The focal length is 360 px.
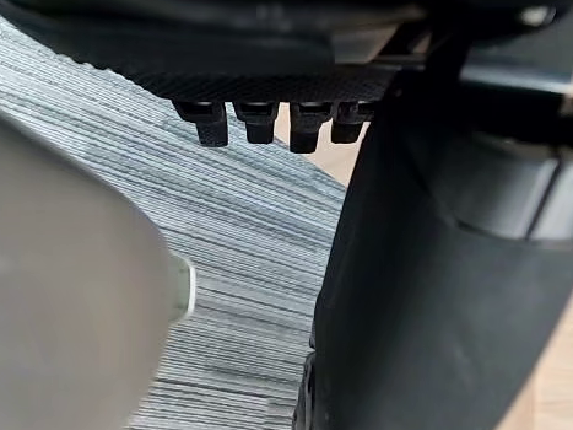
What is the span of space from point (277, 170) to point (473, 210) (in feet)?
1.74

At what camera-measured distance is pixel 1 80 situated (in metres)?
0.41

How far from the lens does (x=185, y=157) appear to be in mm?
505

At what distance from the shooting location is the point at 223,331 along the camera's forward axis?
492mm

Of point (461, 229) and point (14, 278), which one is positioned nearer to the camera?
point (461, 229)

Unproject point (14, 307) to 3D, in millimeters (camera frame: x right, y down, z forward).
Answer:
(-60, 20, 79)

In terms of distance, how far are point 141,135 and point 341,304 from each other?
1.575 feet

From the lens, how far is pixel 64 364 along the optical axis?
0.09 metres

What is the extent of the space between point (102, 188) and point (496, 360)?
0.359 ft

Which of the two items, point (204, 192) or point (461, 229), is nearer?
point (461, 229)

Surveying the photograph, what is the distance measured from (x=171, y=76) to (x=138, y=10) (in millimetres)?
27

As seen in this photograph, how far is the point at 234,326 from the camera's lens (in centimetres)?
50.1

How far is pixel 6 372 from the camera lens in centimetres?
7.8

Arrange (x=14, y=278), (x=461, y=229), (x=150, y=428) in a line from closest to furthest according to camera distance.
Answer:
(x=461, y=229) < (x=14, y=278) < (x=150, y=428)

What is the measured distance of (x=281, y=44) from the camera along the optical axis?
0.05 m

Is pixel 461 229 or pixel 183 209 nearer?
pixel 461 229

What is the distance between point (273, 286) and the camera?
536 mm

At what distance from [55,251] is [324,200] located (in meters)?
0.53

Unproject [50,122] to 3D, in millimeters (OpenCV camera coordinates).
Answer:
(-286, -113, 432)

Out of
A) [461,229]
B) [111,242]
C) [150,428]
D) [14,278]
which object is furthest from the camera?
[150,428]

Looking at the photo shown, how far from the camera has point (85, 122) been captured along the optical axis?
451mm

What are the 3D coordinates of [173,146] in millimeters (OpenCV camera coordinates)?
(-157, -95, 499)

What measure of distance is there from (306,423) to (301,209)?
50.2 centimetres
